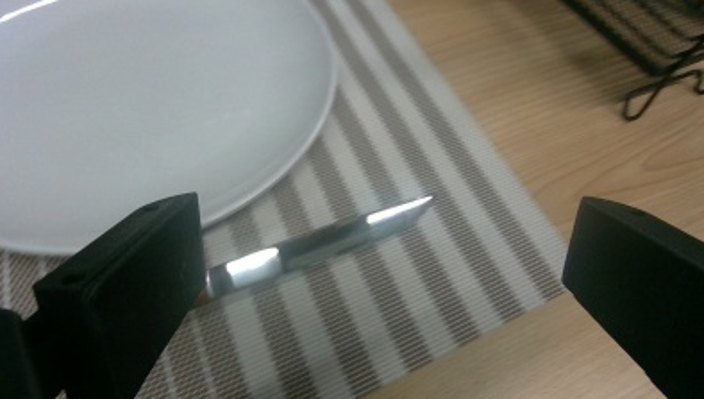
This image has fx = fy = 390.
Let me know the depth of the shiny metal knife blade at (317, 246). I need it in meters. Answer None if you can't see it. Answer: 0.168 meters
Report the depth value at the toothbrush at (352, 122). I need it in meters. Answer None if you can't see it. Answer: None
